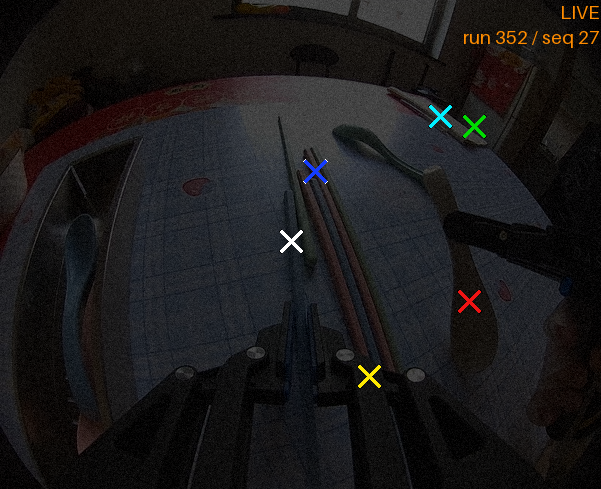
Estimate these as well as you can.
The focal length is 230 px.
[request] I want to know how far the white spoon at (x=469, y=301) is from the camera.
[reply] That's 11.1cm.
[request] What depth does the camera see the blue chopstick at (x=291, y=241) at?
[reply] Close to 15.7cm.
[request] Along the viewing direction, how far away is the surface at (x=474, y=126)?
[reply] 120.3cm.
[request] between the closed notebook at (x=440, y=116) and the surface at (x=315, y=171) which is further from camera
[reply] That's the closed notebook at (x=440, y=116).
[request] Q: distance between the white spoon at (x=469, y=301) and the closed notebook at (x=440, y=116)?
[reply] Approximately 52.1cm.
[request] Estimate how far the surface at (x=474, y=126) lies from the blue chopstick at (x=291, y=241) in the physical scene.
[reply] The distance is about 195.4cm.
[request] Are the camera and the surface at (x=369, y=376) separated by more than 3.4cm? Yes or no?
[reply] yes
